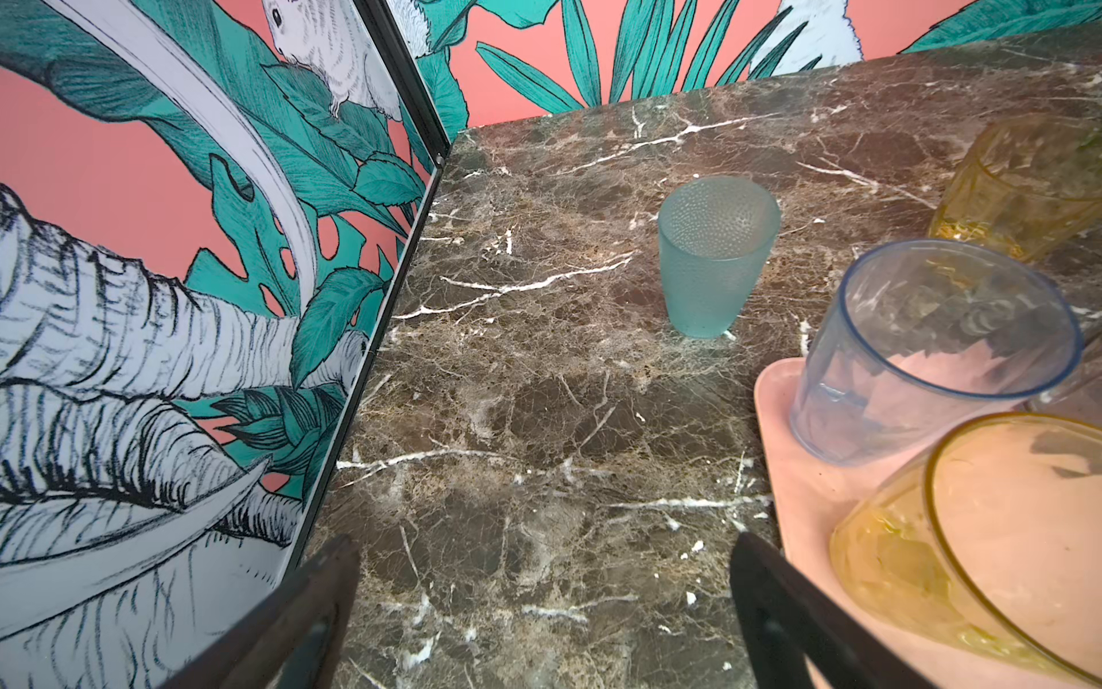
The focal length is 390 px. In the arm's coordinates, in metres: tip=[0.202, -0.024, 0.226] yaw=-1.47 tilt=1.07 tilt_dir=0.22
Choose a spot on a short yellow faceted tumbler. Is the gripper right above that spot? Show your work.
Short yellow faceted tumbler: pixel (935, 580)
Spot straight below the gripper: (603, 592)
Gap right in the picture: about 0.133 m
Gap up in the picture: about -0.003 m
Picture right, in the arm's axes = (cos(yaw), sin(yaw)) = (cos(-1.47), sin(-1.47)) = (0.101, -0.995)
Picture up, in the arm's axes = (-sin(yaw), cos(yaw)) = (0.995, 0.101)
Move = gap right * picture right + gap up * picture up = 0.133 * (0.101, -0.995) + (-0.003) * (0.995, 0.101) = (0.010, -0.133) m
Target = tip + move = (0.202, -0.024) + (0.010, -0.133) = (0.212, -0.157) m
Distance to move = sqrt(0.010^2 + (-0.133)^2) = 0.133 m
Lined up (within 0.02 m)? 0.133 >= 0.02, so no
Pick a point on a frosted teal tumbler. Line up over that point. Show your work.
Frosted teal tumbler: pixel (717, 216)
Spot straight below the gripper: (603, 592)
Gap right in the picture: about 0.111 m
Gap up in the picture: about 0.205 m
Picture right, in the arm's axes = (cos(yaw), sin(yaw)) = (cos(-1.47), sin(-1.47)) = (0.101, -0.995)
Picture up, in the arm's axes = (-sin(yaw), cos(yaw)) = (0.995, 0.101)
Move = gap right * picture right + gap up * picture up = 0.111 * (0.101, -0.995) + 0.205 * (0.995, 0.101) = (0.215, -0.090) m
Target = tip + move = (0.202, -0.024) + (0.215, -0.090) = (0.417, -0.114) m
Distance to move = sqrt(0.215^2 + (-0.090)^2) = 0.233 m
Lined up before the move (within 0.02 m)? 0.233 >= 0.02, so no
